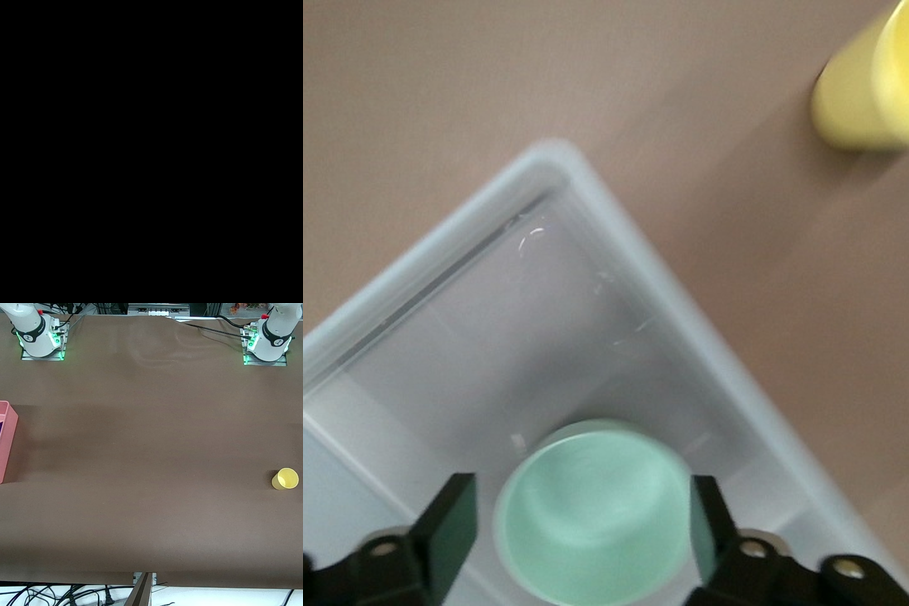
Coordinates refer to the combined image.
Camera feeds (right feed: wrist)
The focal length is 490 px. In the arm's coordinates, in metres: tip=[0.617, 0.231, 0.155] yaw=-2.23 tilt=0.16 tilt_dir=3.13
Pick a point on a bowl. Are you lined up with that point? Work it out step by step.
Bowl: at (596, 516)
Going straight down, the gripper lands at: (574, 351)
Offset right in the picture ~ 0.010 m
Offset up in the picture ~ -0.120 m
Picture right, in the arm's axes = (cos(yaw), sin(yaw)) = (cos(-2.23), sin(-2.23)) = (-0.612, -0.790)
Picture up, in the arm's axes = (-sin(yaw), cos(yaw)) = (0.790, -0.612)
Move = offset right * picture right + offset up * picture up = 0.010 * (-0.612, -0.790) + (-0.120) * (0.790, -0.612) = (-0.101, 0.066) m
Target = tip + move = (0.617, 0.231) + (-0.101, 0.066) = (0.516, 0.297) m
Distance to move = sqrt((-0.101)**2 + 0.066**2) = 0.121 m
Lined up (within 0.02 m)? 0.121 >= 0.02, so no
